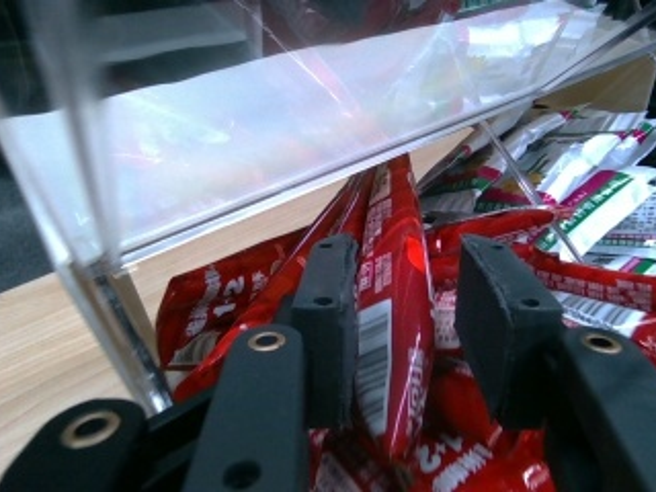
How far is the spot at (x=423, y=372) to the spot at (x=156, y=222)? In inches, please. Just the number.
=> 2.6
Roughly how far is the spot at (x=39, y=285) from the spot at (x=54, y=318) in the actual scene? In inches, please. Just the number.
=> 1.7
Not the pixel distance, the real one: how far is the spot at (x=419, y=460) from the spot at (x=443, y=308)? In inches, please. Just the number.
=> 1.5
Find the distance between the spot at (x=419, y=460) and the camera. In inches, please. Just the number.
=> 3.8
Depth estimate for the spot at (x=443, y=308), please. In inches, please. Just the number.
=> 4.5
